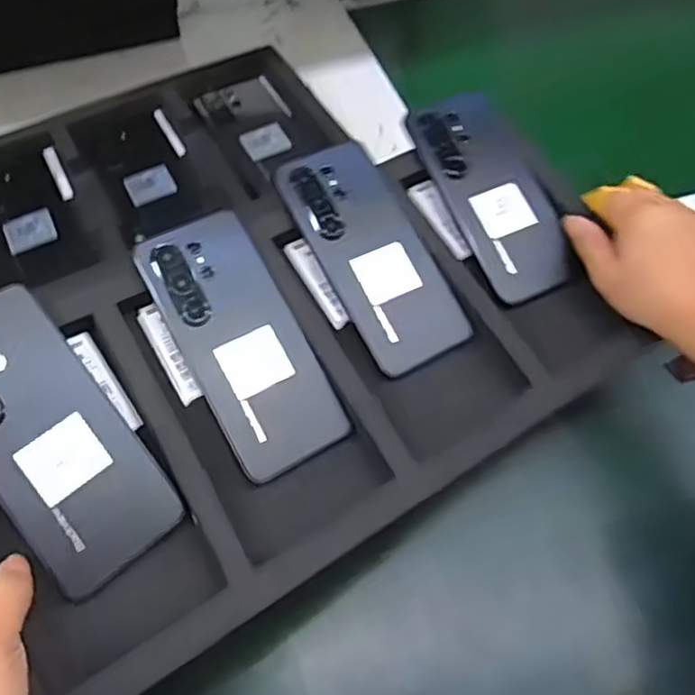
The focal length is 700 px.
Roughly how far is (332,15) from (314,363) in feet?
1.78

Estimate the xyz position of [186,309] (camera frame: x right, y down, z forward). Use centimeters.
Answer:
(-10.2, -2.4, 43.3)

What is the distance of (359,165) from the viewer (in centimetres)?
51.4

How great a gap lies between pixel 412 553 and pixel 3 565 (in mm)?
262

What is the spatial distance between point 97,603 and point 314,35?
65.4 centimetres

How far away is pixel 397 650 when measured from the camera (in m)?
0.48

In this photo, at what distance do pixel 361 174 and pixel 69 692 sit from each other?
0.37 meters

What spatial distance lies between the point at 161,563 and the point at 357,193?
28.0 centimetres

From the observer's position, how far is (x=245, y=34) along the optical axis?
31.22 inches

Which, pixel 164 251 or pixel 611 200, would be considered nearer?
pixel 164 251

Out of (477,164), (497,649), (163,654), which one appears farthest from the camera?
(477,164)

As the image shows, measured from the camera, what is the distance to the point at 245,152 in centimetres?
65.8

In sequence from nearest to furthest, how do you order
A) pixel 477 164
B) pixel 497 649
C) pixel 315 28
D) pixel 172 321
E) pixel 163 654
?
pixel 163 654 → pixel 172 321 → pixel 497 649 → pixel 477 164 → pixel 315 28

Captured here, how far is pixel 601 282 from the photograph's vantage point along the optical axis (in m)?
0.51

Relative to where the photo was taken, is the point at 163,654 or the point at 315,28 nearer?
the point at 163,654

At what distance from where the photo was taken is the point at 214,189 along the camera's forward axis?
1.953ft

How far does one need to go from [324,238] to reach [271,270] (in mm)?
47

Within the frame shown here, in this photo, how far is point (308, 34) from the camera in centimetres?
78.8

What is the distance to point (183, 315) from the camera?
0.43 metres

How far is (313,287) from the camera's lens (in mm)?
499

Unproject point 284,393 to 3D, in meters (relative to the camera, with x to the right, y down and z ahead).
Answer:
(-0.040, 0.028, 0.443)

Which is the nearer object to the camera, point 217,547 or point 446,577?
point 217,547

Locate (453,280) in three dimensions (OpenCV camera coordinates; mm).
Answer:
(76, -49, 505)
